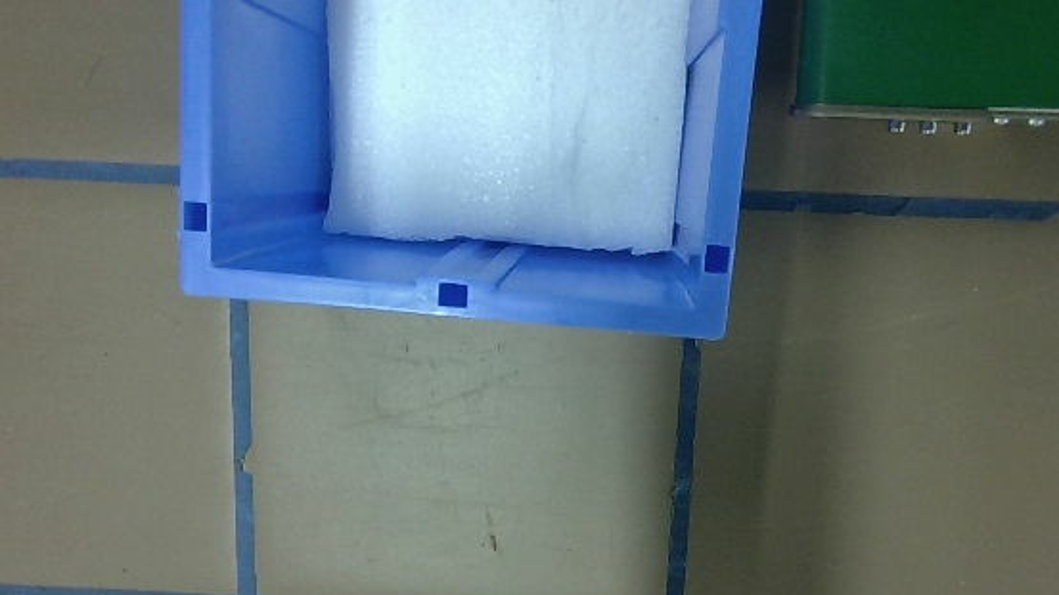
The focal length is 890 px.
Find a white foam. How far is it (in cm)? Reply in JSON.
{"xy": [508, 12], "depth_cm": 40.3}
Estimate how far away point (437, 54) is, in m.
0.41
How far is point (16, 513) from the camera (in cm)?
48.7
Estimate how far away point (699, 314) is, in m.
0.32
